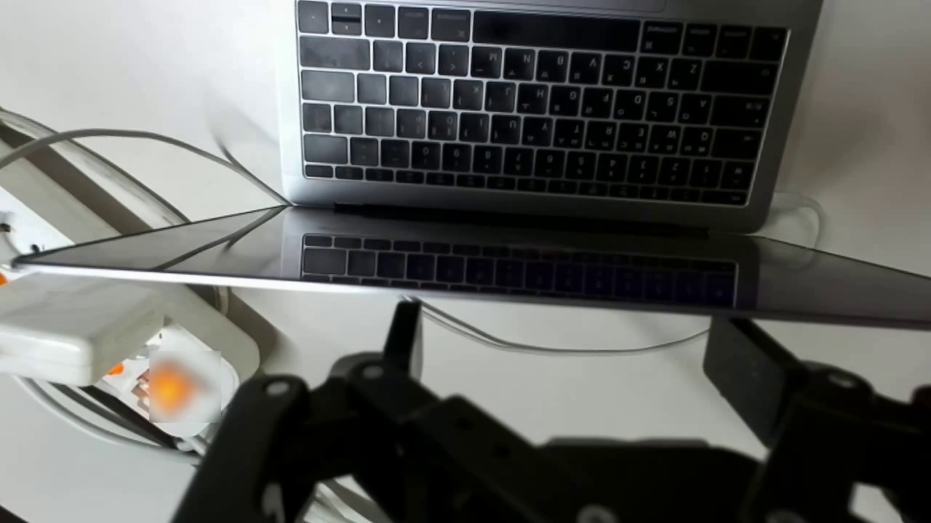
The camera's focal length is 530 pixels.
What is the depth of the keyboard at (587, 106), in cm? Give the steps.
Actual size ~ 27.7 cm
Edges: (301, 89), (767, 117)
Size in pixels = sqrt((767 - 301)**2 + (117 - 89)**2) = 467 px
Distance from the camera = focal length * actual size / size in pixels = 530 * 27.7 / 467 = 31.4 cm
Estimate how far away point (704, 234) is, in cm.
33.2
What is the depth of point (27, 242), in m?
0.34
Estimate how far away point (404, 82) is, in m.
0.32
